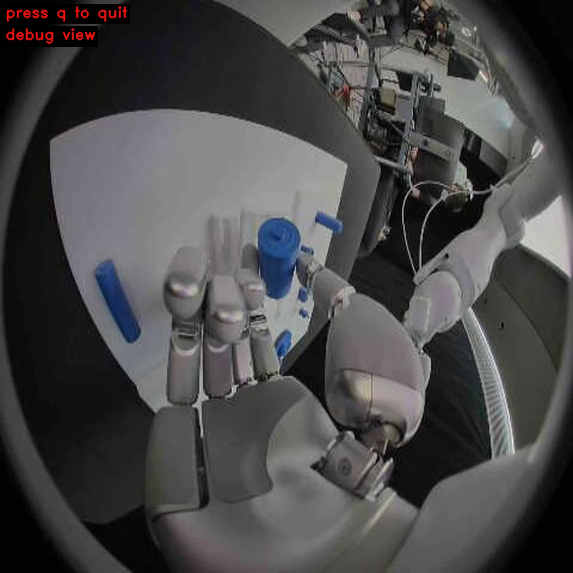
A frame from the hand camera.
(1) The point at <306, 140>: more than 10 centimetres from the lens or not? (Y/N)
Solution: Y
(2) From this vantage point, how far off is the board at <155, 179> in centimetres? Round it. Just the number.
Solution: 8
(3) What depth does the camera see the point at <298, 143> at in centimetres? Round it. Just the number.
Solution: 15
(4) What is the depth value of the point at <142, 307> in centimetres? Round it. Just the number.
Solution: 10
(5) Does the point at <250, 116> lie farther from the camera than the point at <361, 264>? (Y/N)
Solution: N
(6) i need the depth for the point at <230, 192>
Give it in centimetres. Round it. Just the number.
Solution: 12
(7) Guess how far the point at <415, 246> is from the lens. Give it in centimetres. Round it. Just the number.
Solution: 224
